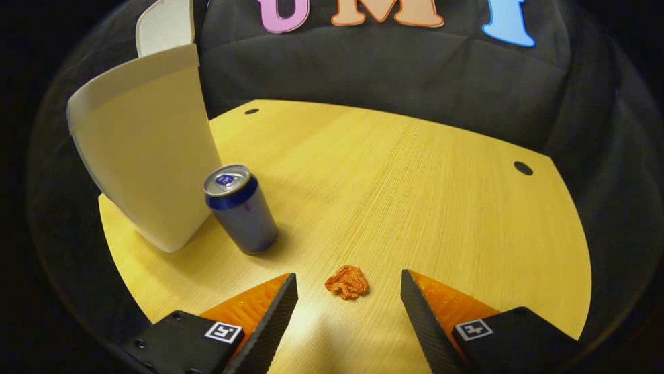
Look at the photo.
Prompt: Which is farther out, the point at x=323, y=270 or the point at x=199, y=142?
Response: The point at x=199, y=142.

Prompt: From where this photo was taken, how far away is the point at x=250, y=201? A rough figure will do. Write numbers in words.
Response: One hundred eighty-four millimetres.

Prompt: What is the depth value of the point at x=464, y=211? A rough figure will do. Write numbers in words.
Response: Two hundred fifty-five millimetres.

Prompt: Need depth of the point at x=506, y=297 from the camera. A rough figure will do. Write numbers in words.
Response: One hundred forty-four millimetres.

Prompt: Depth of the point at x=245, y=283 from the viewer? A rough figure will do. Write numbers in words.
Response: One hundred ninety-four millimetres.

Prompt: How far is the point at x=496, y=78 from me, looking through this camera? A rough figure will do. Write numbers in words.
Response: Four hundred twenty-two millimetres.

